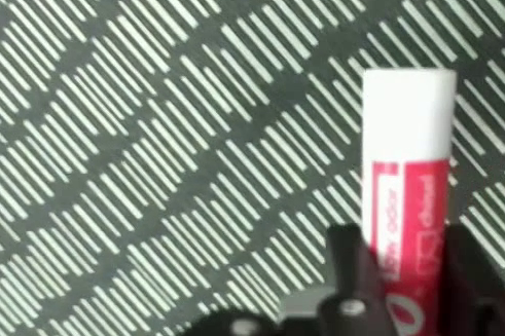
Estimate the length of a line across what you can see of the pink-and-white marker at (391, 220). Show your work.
Real size: about 1.7 cm
Endpoints: (362, 218), (444, 224)
Size in the image = sqrt((444 - 362)^2 + (224 - 218)^2) = 82 px
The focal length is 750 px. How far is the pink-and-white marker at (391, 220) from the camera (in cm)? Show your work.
Depth = focal length * real size / size in the image = 750 * 1.7 / 82 = 15.5 cm
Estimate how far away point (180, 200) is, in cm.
30.6
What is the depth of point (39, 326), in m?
0.351
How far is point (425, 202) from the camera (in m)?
0.151
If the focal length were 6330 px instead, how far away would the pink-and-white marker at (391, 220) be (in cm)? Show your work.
Depth = focal length * real size / size in the image = 6330 * 1.7 / 82 = 131.2 cm
